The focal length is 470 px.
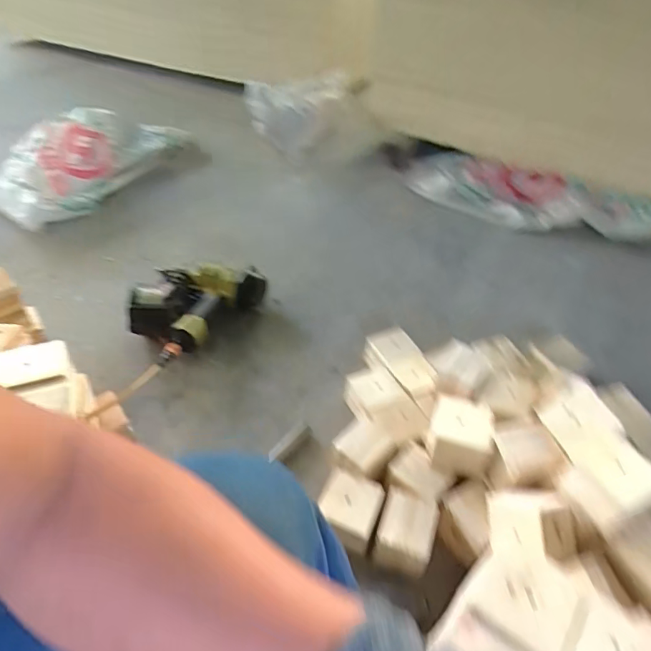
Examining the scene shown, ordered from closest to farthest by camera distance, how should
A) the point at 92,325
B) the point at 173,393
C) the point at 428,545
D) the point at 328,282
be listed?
the point at 428,545, the point at 173,393, the point at 92,325, the point at 328,282

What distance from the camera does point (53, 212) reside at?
1.526 meters

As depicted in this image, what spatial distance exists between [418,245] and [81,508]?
60.02 inches

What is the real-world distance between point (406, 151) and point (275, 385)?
173.9cm

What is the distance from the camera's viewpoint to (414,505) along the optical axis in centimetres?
76.2

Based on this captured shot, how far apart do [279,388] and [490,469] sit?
0.496 meters

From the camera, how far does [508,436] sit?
0.780 meters

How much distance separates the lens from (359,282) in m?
1.512

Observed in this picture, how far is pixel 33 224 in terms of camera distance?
151.1cm

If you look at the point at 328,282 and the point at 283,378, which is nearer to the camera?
the point at 283,378

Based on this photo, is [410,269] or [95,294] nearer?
[95,294]

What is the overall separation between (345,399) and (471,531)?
36.2 cm

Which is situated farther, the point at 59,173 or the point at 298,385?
the point at 59,173

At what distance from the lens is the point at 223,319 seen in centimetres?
119.4

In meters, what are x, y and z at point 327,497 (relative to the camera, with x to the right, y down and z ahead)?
(0.003, 0.288, 0.784)

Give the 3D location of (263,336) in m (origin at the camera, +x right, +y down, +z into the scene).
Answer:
(-0.156, 0.028, 1.179)

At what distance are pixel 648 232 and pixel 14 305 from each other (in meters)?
1.861

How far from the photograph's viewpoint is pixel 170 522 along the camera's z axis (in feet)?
0.833

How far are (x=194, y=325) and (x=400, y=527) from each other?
2.042 feet

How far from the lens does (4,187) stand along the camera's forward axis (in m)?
1.551

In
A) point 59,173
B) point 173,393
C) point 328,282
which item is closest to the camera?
point 173,393

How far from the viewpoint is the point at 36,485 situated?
9.27 inches

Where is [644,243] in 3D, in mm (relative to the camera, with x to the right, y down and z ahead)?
(1140, -293, 1676)
